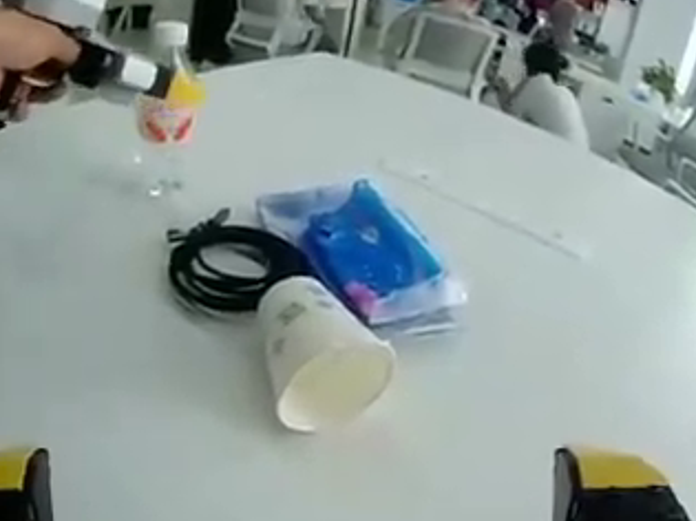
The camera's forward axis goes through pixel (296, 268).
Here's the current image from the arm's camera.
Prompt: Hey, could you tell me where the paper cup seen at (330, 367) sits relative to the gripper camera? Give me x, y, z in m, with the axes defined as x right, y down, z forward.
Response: (0.016, 0.062, 0.251)

